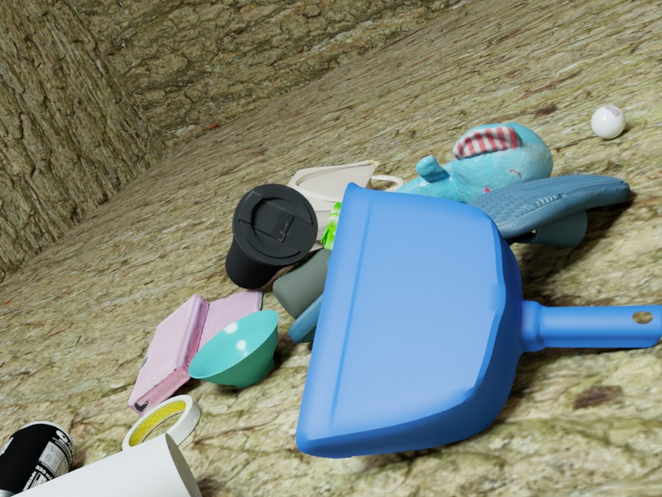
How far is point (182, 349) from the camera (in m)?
1.00
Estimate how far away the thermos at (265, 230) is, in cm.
101.3
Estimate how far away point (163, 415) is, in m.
0.85
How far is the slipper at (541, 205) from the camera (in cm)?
73.7
